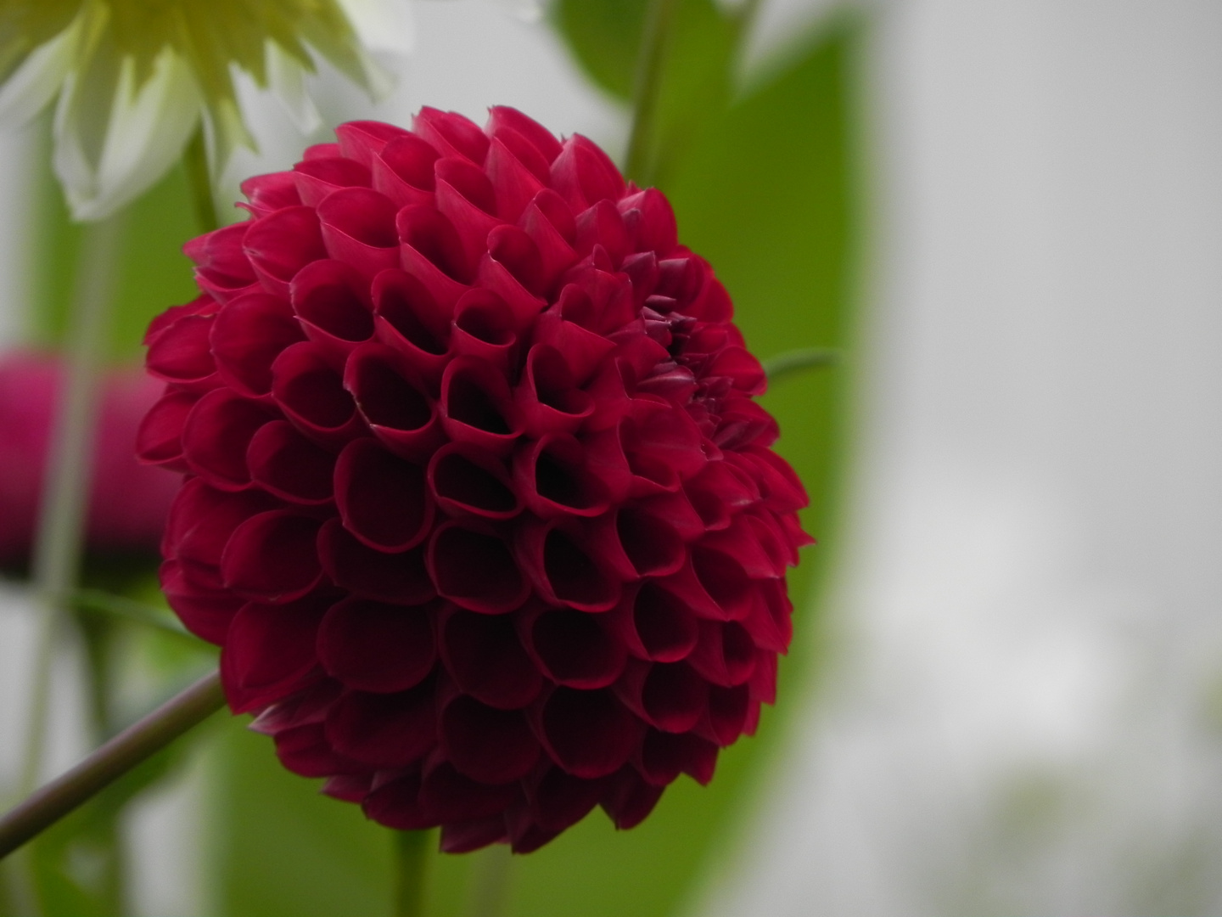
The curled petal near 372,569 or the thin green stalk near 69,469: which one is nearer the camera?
the curled petal
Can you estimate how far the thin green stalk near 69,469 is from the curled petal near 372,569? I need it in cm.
8.5 cm
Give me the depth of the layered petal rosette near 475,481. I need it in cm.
14.4 cm
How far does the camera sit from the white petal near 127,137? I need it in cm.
18.4 cm
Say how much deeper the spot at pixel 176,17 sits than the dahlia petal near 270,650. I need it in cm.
5.3 cm
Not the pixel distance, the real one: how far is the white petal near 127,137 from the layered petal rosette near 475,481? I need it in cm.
6.6 cm
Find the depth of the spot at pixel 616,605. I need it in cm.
14.2 cm
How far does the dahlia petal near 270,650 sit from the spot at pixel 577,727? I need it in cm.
2.5 cm
